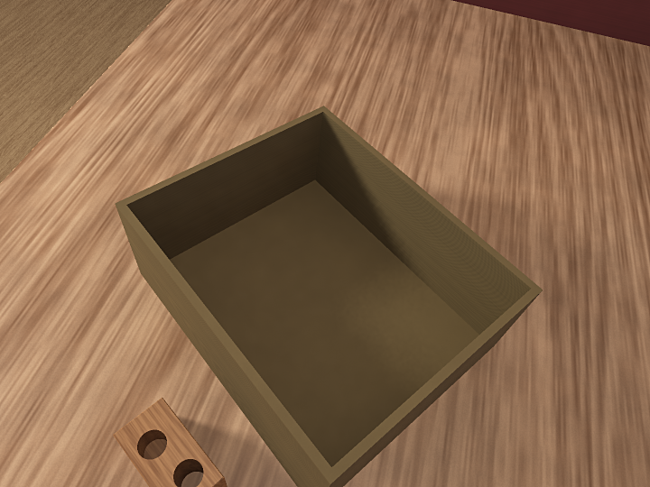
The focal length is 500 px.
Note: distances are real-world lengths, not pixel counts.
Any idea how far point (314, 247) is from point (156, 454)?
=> About 18.8 cm.
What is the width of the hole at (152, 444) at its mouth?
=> About 1.6 cm.
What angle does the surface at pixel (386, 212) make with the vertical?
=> About 0°.
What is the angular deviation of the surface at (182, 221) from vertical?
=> About 0°.
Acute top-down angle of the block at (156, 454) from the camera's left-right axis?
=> About 46°.
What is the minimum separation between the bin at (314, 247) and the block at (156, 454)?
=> About 3.3 cm.
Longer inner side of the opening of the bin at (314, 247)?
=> About 20.0 cm.
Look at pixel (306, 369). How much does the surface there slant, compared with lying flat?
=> About 0°.
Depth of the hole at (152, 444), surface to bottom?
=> About 1.9 cm.
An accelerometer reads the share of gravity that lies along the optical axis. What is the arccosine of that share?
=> About 37°.
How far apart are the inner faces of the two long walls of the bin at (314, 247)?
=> About 16.4 cm.
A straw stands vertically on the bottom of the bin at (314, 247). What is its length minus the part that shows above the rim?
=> About 7.7 cm.
